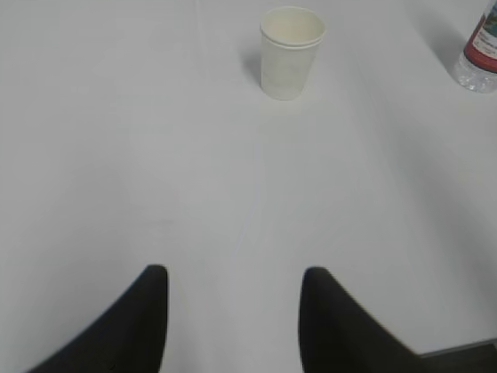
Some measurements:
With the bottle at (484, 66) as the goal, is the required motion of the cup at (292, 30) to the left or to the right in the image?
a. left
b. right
b
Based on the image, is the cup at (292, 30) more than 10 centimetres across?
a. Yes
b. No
b
